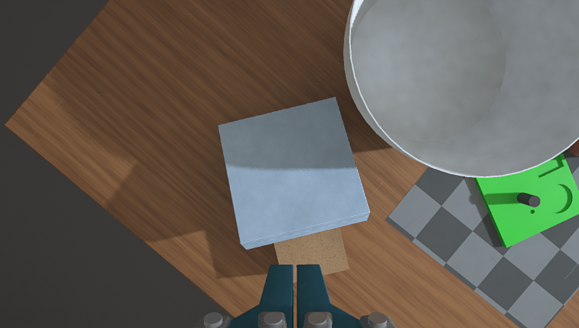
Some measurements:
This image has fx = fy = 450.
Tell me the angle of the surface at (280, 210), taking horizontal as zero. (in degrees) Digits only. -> 25
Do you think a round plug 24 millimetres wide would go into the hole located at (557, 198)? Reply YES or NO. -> YES
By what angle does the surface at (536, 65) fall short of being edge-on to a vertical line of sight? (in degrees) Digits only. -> 12
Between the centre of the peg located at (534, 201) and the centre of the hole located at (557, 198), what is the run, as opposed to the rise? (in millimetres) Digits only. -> 47
